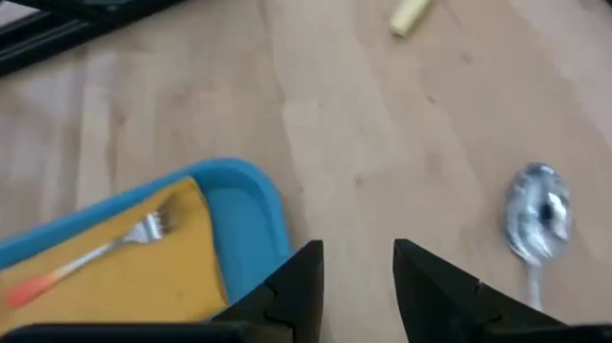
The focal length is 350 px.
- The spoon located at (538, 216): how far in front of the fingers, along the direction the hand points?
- 5 inches
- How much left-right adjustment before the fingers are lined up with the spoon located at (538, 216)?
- Right by 5 inches
